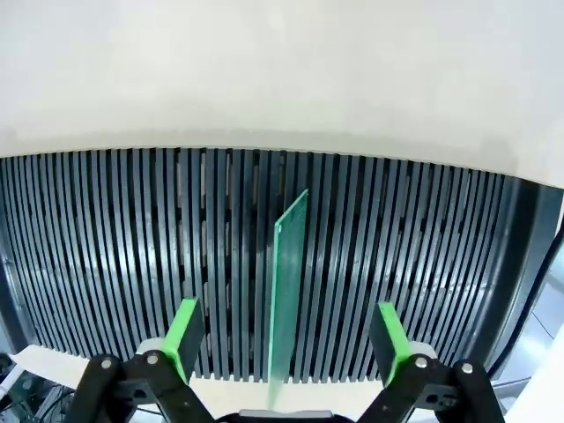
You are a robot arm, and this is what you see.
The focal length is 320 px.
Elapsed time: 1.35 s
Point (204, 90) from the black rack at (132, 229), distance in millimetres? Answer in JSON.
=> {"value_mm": 103}
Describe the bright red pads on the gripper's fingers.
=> The pads on the gripper's fingers are bright green, not red.
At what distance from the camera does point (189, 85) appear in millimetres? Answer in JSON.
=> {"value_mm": 187}
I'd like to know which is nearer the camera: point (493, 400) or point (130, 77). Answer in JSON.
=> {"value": "point (493, 400)"}
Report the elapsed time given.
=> 1.35 s
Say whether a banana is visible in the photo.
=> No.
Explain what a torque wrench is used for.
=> A torque wrench is used to tighten a bolt or nut to a specific torque.
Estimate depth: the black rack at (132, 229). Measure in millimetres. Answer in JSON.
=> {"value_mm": 194}
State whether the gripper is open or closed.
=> Open.
